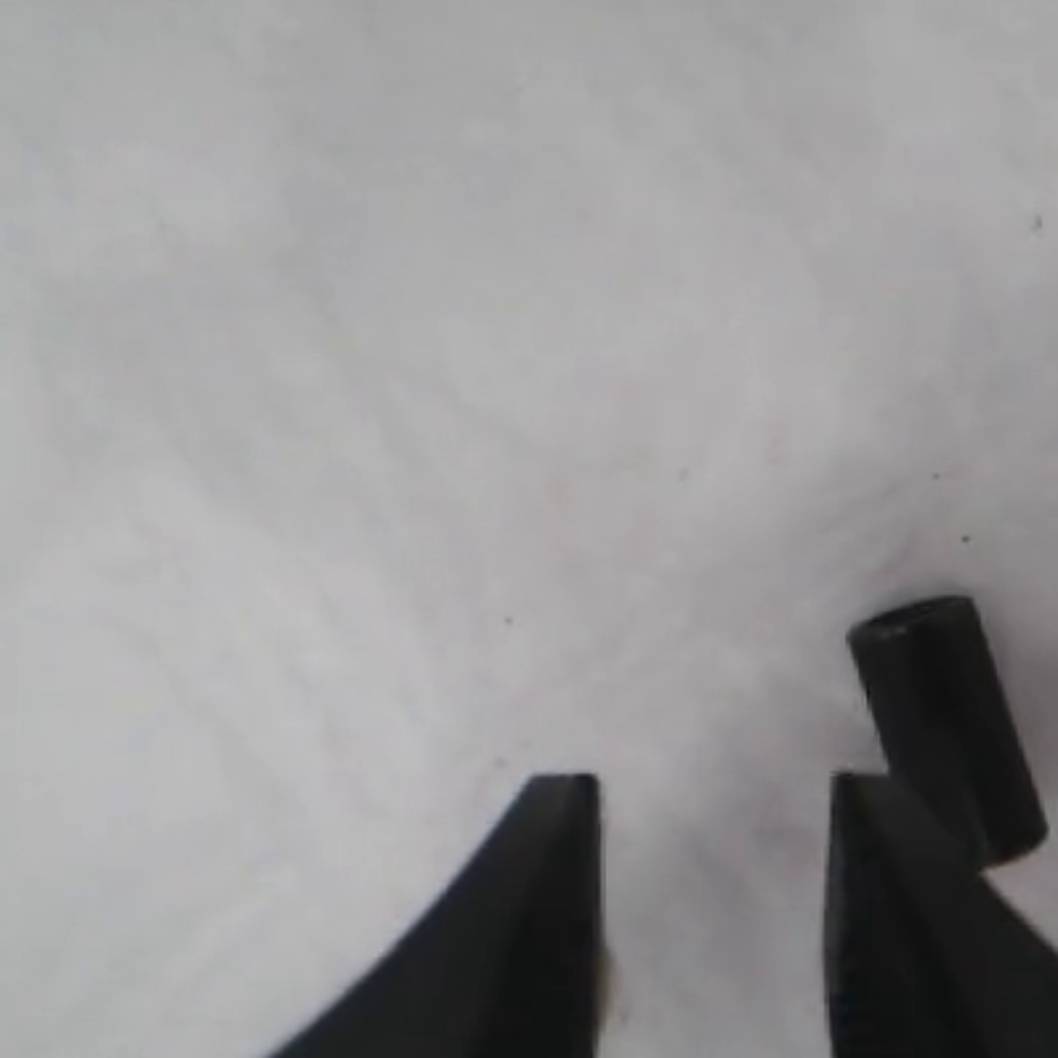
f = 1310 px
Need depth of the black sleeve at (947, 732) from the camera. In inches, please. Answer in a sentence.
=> Relative to the camera, the black sleeve at (947, 732) sits at a depth of 6.8 in.
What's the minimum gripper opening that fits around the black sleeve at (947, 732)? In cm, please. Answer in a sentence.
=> The span of the black sleeve at (947, 732) from edge to edge is 1.8 cm.
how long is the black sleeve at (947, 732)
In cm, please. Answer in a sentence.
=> The longest measurement of the black sleeve at (947, 732) is around 3.6 cm.
